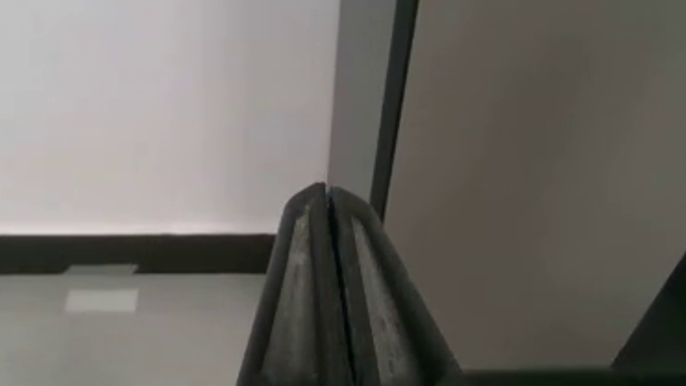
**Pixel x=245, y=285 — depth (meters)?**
Somewhere near 0.887m.

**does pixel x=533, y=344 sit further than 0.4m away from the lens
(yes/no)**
yes

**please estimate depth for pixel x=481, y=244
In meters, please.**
Somewhere near 0.487m.

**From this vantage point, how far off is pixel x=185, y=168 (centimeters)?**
I'd say 78.3cm.

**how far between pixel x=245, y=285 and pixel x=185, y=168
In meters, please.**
About 0.210m, straight-line.

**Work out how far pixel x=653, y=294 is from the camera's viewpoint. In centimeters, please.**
Roughly 57.3cm.

